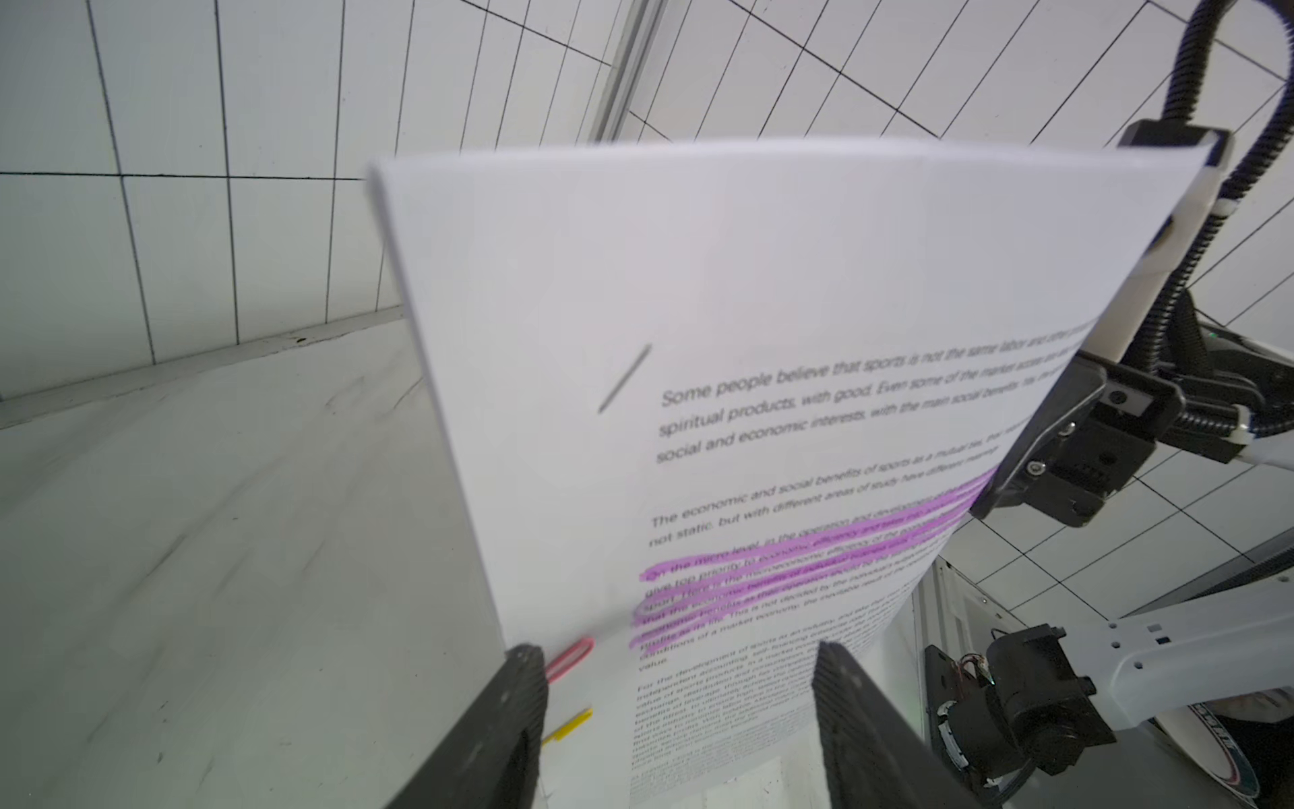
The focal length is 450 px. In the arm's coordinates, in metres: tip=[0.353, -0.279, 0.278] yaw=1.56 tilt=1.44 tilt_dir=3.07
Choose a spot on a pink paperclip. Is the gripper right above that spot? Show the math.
Pink paperclip: at (570, 658)
Where the gripper would land: below the picture
Error right in the picture ≈ -0.015 m
Error up in the picture ≈ 0.008 m
Picture right, in the arm's axes = (cos(yaw), sin(yaw)) = (cos(1.56), sin(1.56)) = (0.011, 1.000)
Picture up, in the arm's axes = (-sin(yaw), cos(yaw)) = (-1.000, 0.011)
Move = error right * picture right + error up * picture up = -0.015 * (0.011, 1.000) + 0.008 * (-1.000, 0.011) = (-0.008, -0.015) m
Target = tip + move = (0.353, -0.279) + (-0.008, -0.015) = (0.345, -0.294) m
Distance to move = sqrt((-0.008)^2 + (-0.015)^2) = 0.017 m
Lined up (within 0.02 m)? 0.017 < 0.02, so yes
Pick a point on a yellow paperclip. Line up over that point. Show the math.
Yellow paperclip: at (571, 724)
Where the gripper would land: below the picture
Error right in the picture ≈ -0.004 m
Error up in the picture ≈ 0.007 m
Picture right, in the arm's axes = (cos(yaw), sin(yaw)) = (cos(1.56), sin(1.56)) = (0.011, 1.000)
Picture up, in the arm's axes = (-sin(yaw), cos(yaw)) = (-1.000, 0.011)
Move = error right * picture right + error up * picture up = -0.004 * (0.011, 1.000) + 0.007 * (-1.000, 0.011) = (-0.007, -0.004) m
Target = tip + move = (0.353, -0.279) + (-0.007, -0.004) = (0.346, -0.283) m
Distance to move = sqrt((-0.007)^2 + (-0.004)^2) = 0.008 m
Lined up before moving (within 0.02 m)? 0.008 < 0.02, so yes
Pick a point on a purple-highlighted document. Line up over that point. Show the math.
Purple-highlighted document: at (770, 315)
Where the gripper would land: below the picture
Error right in the picture ≈ -0.013 m
Error up in the picture ≈ 0.020 m
Picture right, in the arm's axes = (cos(yaw), sin(yaw)) = (cos(1.56), sin(1.56)) = (0.011, 1.000)
Picture up, in the arm's axes = (-sin(yaw), cos(yaw)) = (-1.000, 0.011)
Move = error right * picture right + error up * picture up = -0.013 * (0.011, 1.000) + 0.020 * (-1.000, 0.011) = (-0.020, -0.013) m
Target = tip + move = (0.353, -0.279) + (-0.020, -0.013) = (0.333, -0.292) m
Distance to move = sqrt((-0.020)^2 + (-0.013)^2) = 0.024 m
Lined up before moving (within 0.02 m)? 0.024 >= 0.02, so no
